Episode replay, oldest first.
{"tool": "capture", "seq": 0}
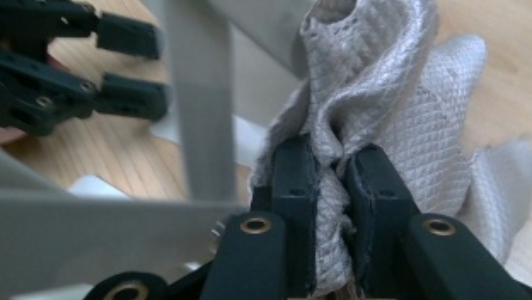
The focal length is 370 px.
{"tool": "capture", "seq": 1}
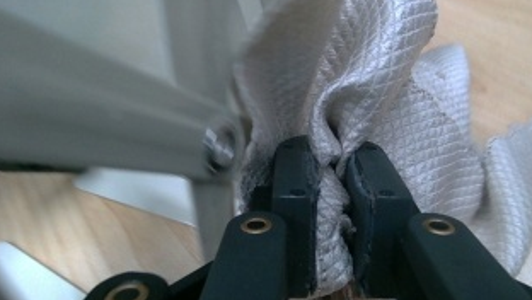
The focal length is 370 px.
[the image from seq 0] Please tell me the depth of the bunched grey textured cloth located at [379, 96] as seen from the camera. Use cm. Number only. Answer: 9.1
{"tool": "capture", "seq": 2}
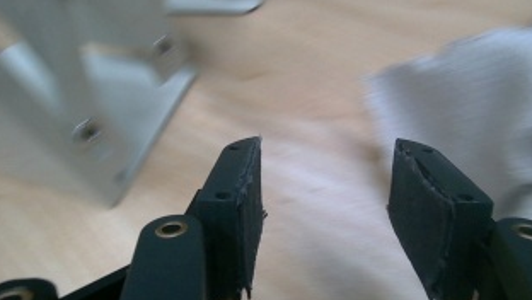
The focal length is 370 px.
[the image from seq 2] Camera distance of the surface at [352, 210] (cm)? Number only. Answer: 14.3
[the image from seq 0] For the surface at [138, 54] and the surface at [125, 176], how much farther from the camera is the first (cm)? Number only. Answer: 4.2
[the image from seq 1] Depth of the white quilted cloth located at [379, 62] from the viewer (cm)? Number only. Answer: 8.9
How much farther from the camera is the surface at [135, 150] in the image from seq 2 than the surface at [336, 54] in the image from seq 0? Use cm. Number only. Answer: 8.4
